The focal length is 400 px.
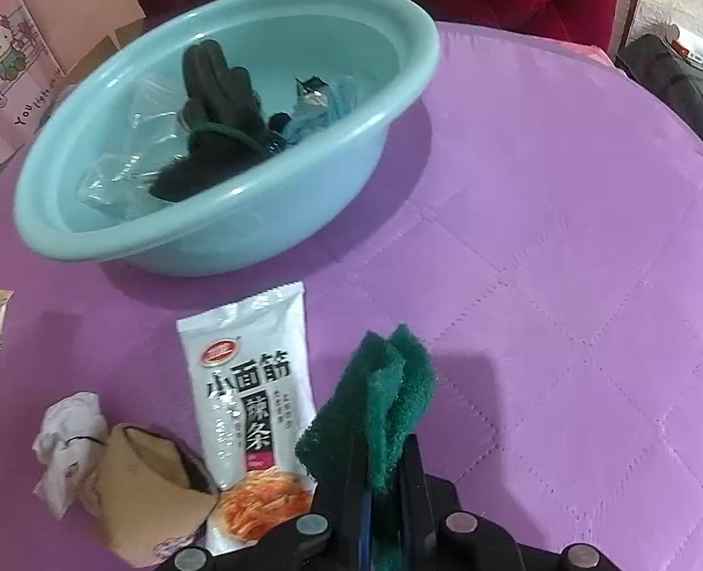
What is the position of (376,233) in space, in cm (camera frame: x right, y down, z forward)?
(1.4, -3.0, 22.5)

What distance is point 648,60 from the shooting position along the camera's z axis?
732 millimetres

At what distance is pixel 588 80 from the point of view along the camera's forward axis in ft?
0.929

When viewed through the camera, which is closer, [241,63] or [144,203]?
[144,203]

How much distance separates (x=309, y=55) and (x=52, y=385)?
0.308 m

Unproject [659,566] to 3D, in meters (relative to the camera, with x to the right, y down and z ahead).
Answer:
(0.147, 0.129, 0.108)

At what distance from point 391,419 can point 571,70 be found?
0.367m

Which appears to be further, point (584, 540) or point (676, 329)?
point (676, 329)

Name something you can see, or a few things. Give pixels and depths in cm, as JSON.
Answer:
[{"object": "white snack packet", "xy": [250, 393], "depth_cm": 17.7}, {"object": "crumpled white tissue", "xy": [66, 445], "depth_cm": 14.9}, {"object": "dark glove", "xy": [217, 110], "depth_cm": 22.7}, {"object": "light blue basin", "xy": [198, 219], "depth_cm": 12.8}, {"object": "tan pouch", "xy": [147, 490], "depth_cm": 12.8}, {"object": "purple quilt", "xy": [583, 316], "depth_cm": 18.0}]

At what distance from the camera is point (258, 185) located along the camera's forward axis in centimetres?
13.0

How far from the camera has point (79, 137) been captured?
8.99 inches

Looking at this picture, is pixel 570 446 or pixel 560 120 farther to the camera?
pixel 560 120

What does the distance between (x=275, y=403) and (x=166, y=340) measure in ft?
0.292

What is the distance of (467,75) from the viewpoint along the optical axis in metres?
0.299

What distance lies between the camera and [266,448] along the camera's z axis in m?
0.160

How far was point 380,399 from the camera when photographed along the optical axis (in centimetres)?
10.3

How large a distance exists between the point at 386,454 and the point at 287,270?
0.145 meters

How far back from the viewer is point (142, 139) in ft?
0.750
